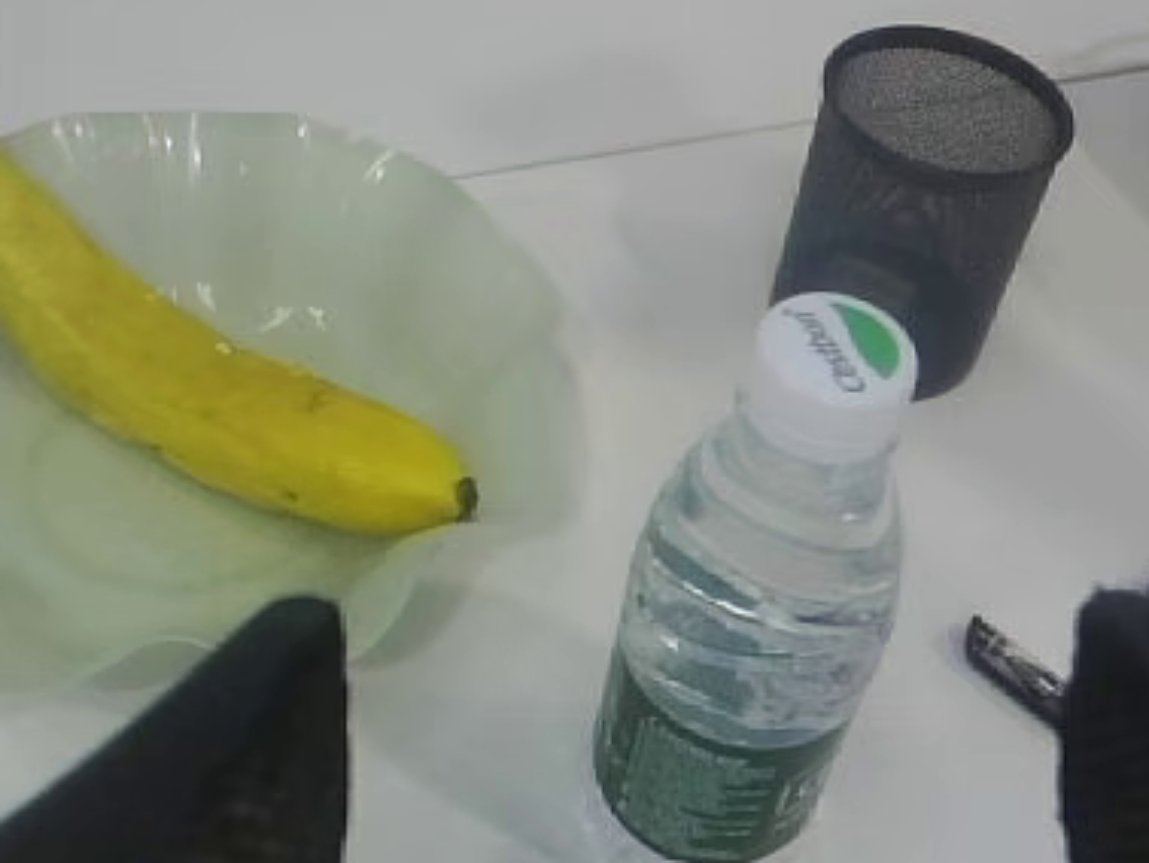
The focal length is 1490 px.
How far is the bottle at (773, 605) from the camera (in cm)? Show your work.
Physical span ≈ 5.5 cm
Endpoints: (634, 571), (887, 634)
Span in the image = sqrt((887 - 634)^2 + (634 - 571)^2) = 261 px
Distance from the camera = focal length * physical span / span in the image = 1490 * 5.5 / 261 = 31.4 cm
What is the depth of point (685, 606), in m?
0.31
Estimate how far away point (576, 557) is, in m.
0.46
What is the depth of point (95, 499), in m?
0.44
